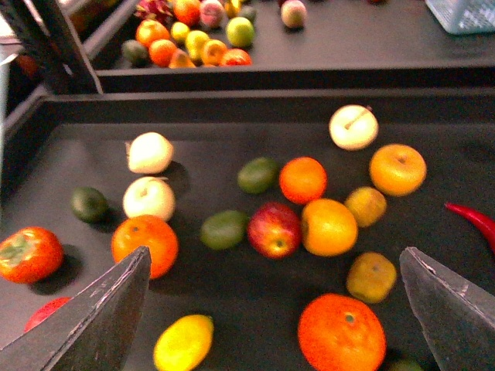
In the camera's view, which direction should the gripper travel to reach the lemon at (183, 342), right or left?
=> Left
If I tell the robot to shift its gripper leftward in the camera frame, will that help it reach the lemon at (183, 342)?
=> Yes
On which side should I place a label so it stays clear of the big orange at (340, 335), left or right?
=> Left
